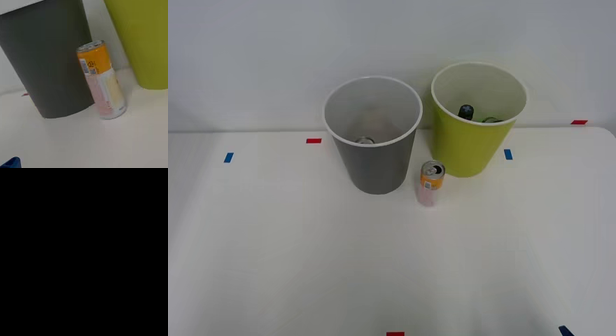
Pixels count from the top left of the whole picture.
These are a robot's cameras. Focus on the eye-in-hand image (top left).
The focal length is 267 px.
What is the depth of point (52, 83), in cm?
51.3
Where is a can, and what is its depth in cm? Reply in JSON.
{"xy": [102, 80], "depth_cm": 44.7}
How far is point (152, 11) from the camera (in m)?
0.45
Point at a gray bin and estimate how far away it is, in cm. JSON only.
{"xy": [47, 55], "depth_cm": 48.9}
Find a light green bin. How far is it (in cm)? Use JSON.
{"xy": [160, 27], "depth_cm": 46.5}
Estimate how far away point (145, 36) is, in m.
0.48
